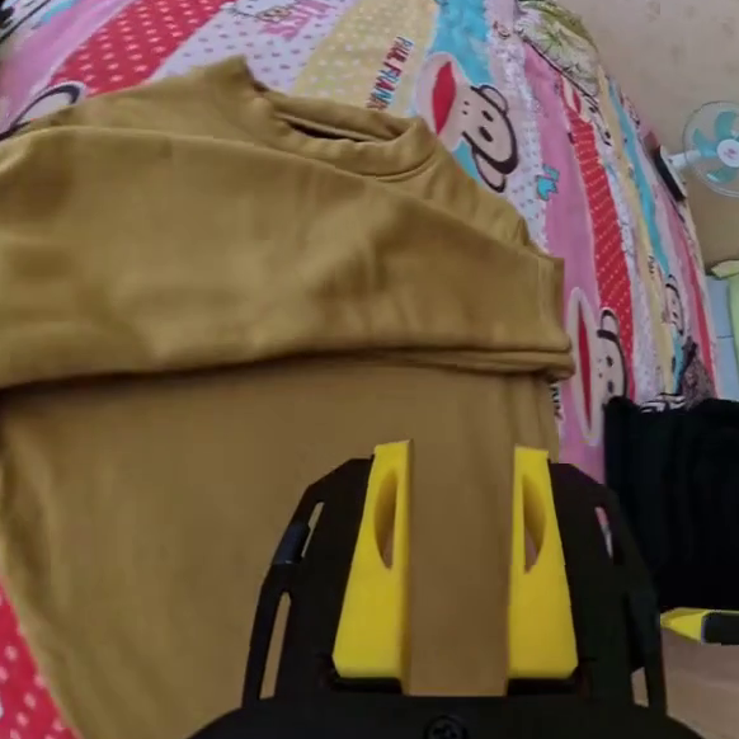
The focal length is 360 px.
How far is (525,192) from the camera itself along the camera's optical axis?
41.4 centimetres

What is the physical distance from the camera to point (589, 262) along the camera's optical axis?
0.451 metres

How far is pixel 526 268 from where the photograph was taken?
1.079ft

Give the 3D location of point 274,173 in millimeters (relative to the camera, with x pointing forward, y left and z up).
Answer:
(221, 66, 128)

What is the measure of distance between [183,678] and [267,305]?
0.664ft

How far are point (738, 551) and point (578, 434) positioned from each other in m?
0.257

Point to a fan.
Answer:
(732, 150)

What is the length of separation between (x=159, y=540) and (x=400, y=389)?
0.542ft

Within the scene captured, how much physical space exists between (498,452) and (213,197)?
0.877 feet

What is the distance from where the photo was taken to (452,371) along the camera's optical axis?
262 millimetres

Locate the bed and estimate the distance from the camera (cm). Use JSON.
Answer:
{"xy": [624, 253], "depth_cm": 52.3}

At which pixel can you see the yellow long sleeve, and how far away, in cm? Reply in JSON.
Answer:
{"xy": [229, 343], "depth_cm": 18.5}

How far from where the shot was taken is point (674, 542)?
0.273m

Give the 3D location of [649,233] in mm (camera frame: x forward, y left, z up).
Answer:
(654, -619, 367)

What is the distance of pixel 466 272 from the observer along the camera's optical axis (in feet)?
0.934

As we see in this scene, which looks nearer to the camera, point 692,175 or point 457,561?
point 457,561

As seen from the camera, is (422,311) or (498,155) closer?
(422,311)

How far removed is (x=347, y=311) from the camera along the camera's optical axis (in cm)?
21.8

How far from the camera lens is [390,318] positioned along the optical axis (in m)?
0.233

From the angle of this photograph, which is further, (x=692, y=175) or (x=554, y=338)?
(x=692, y=175)
